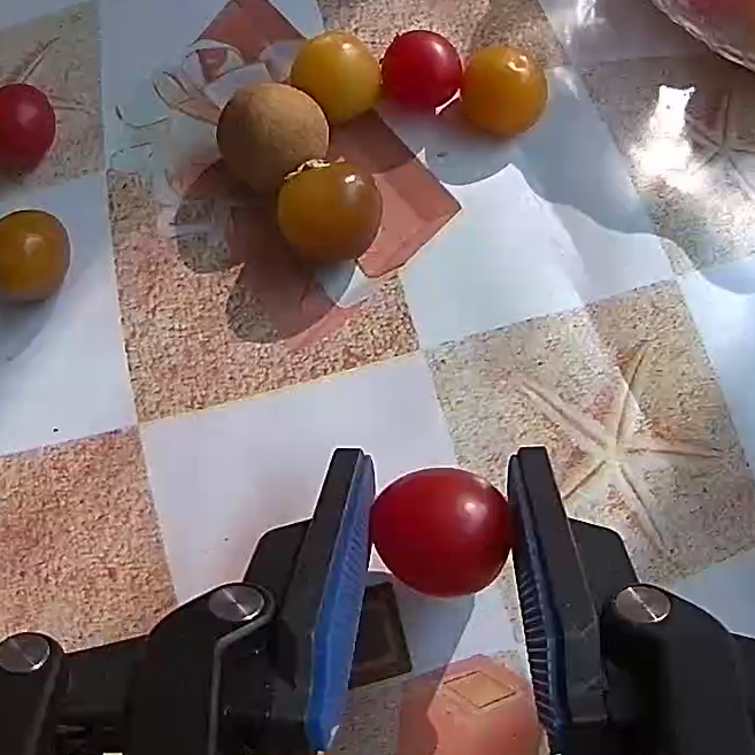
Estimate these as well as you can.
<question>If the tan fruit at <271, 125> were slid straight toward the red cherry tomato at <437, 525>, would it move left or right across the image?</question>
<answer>right</answer>
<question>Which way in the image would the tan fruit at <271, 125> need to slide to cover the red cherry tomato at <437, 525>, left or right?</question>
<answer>right</answer>
